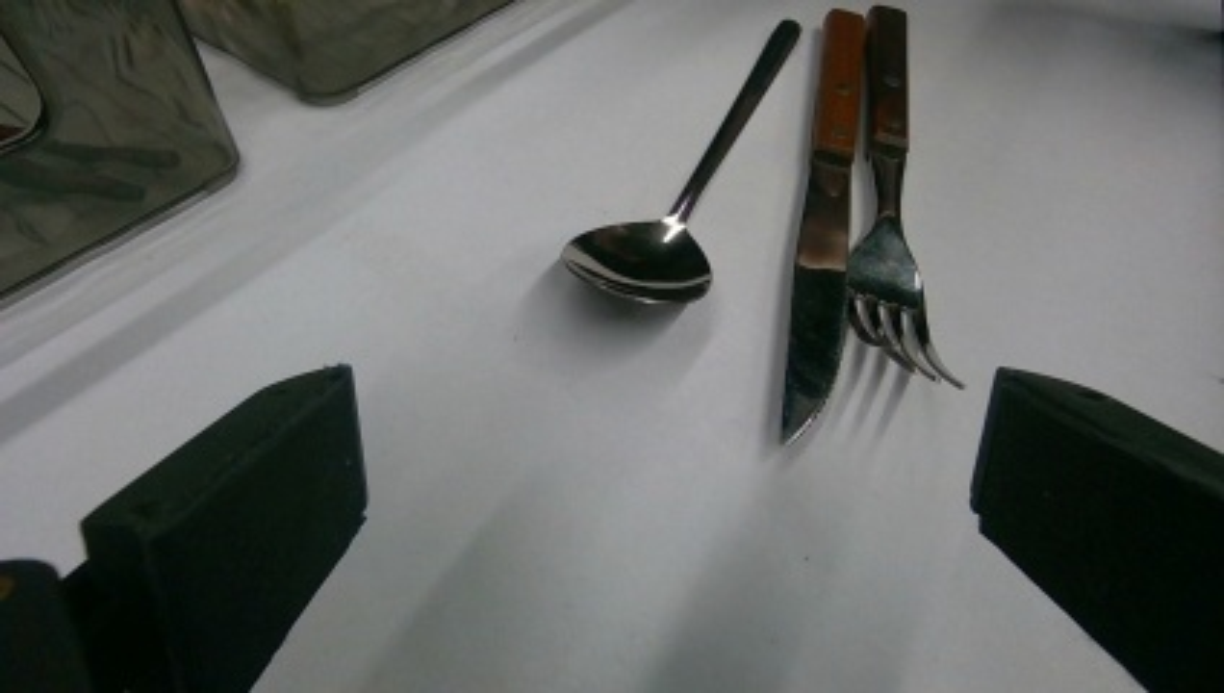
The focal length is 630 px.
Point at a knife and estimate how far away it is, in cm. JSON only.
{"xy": [821, 249], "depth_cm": 17.4}
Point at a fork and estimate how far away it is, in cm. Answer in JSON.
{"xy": [884, 307], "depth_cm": 16.6}
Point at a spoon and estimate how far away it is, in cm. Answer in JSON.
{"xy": [639, 258], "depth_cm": 15.5}
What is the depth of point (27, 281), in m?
0.14
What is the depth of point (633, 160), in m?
0.20
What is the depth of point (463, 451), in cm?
13.4
